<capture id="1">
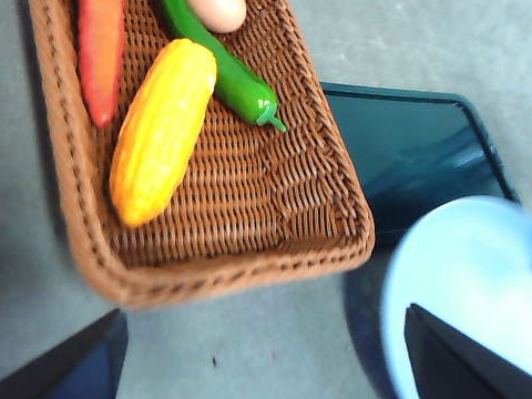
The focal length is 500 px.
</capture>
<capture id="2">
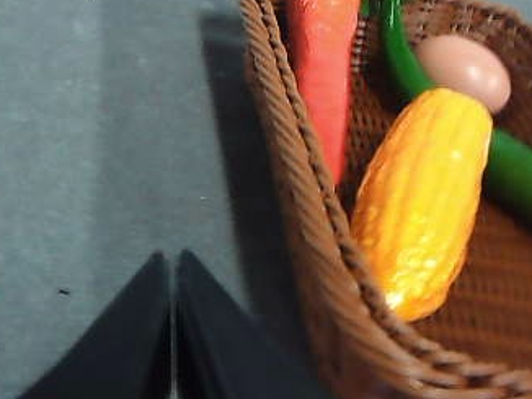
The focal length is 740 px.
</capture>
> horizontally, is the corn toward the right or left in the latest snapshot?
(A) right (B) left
A
